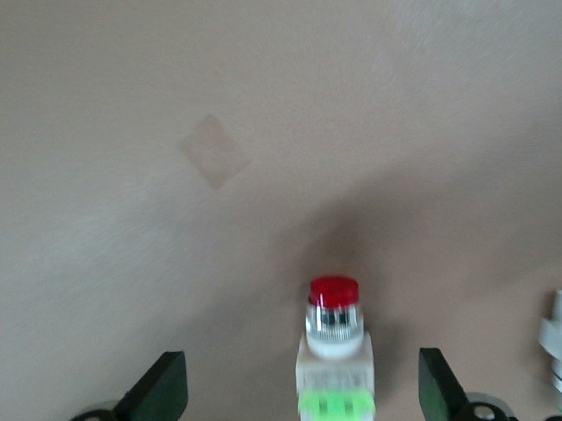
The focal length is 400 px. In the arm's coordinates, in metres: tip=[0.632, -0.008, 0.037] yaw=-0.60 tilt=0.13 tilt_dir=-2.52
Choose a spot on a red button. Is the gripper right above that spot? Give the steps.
Red button: pixel (331, 292)
Where the gripper would land: (308, 338)
Offset right in the image ≈ 0.011 m
Offset up in the image ≈ 0.020 m
Image right, in the arm's axes = (cos(yaw), sin(yaw)) = (cos(-0.60), sin(-0.60)) = (0.825, -0.565)
Image up, in the arm's axes = (-sin(yaw), cos(yaw)) = (0.565, 0.825)
Move = offset right × image right + offset up × image up = 0.011 × (0.825, -0.565) + 0.020 × (0.565, 0.825) = (0.020, 0.010) m
Goal = tip + move = (0.632, -0.008) + (0.020, 0.010) = (0.652, 0.002) m
Distance to move = √(0.020² + 0.010²) = 0.022 m
Lined up (within 0.02 m)? 0.022 ≥ 0.02, so no
